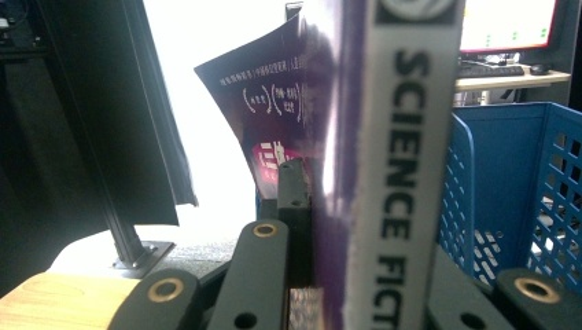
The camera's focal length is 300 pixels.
Prompt: What is the distance between the camera and the spot at pixel <25, 124>?
Response: approximately 1.21 m

Prompt: What is the distance between the camera and the blue crate near <512, 186>?
Response: approximately 0.29 m

Prompt: What is the distance between the camera and the spot at pixel <557, 43>?
Response: approximately 1.28 m

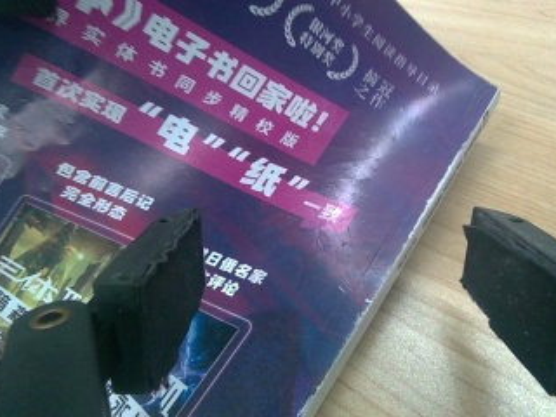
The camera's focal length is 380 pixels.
Prompt: What is the distance between the camera and the spot at pixel <414, 277>?
Response: approximately 0.12 m

Prompt: What is the distance between the camera and the spot at pixel <160, 235>?
Response: approximately 0.07 m

Prompt: What is the distance between the camera and the spot at pixel <377, 237>?
Response: approximately 0.12 m

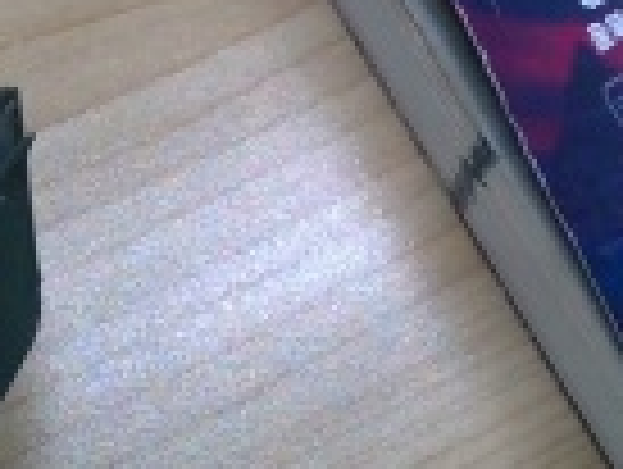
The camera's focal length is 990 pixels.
Prompt: What is the distance between the camera and the spot at pixel <311, 84>?
Response: approximately 0.14 m

Prompt: What is the distance between the camera and the spot at pixel <179, 202>?
Response: approximately 0.13 m

Prompt: What is the distance between the camera and the spot at pixel <429, 6>?
Response: approximately 0.13 m

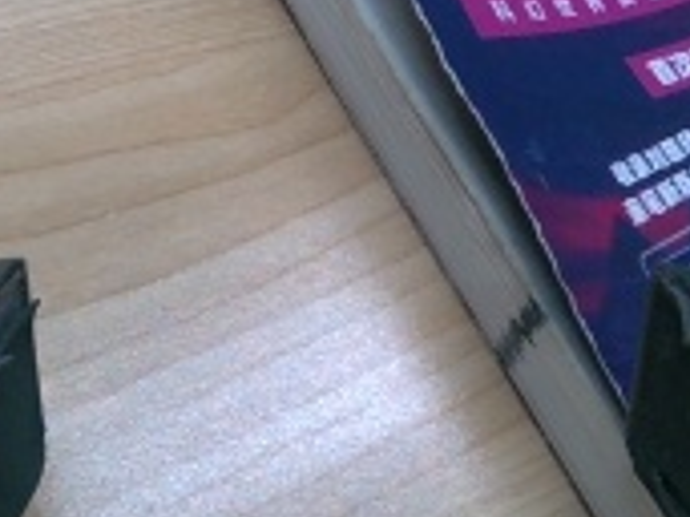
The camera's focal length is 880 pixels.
Prompt: What is the distance between the camera and the spot at pixel <10, 434>?
Response: approximately 0.09 m

Prompt: What is the distance between the camera and the spot at pixel <514, 373>?
Response: approximately 0.14 m

Prompt: What is the distance between the camera and the spot at pixel <316, 244>?
Response: approximately 0.14 m

